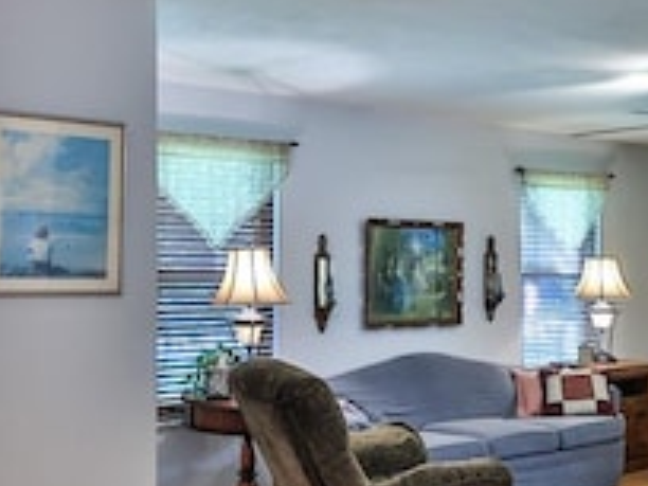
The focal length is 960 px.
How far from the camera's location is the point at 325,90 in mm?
5443

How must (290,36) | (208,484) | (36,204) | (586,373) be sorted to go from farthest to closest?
(586,373)
(208,484)
(290,36)
(36,204)

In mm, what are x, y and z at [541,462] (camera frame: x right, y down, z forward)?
(1197, 1226, 5448)

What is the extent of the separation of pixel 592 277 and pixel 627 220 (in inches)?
44.8

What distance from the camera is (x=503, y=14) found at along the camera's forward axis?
385 cm

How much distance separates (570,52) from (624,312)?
12.1ft

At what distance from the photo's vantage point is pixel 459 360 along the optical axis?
20.0 feet

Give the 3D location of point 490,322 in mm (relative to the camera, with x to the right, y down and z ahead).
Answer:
(1130, 552, 6724)

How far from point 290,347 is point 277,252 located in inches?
22.3

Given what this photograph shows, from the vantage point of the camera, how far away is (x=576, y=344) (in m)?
7.33

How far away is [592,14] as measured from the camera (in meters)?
3.86

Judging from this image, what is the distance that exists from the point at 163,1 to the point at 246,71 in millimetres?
1314

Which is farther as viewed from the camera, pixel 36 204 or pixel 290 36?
pixel 290 36

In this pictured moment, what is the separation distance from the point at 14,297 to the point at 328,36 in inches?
71.6

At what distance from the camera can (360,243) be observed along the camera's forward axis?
6.01 metres

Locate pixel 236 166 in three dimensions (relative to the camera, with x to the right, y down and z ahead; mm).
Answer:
(-506, -428, 5395)

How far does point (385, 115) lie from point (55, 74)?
10.5 feet

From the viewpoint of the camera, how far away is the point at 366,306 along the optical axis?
6.00m

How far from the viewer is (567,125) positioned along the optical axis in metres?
6.78

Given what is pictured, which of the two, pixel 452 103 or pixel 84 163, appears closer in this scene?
pixel 84 163

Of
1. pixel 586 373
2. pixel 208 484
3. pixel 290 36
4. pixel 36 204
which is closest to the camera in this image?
pixel 36 204

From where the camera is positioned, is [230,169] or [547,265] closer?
[230,169]

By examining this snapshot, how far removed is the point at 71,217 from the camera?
3.29m
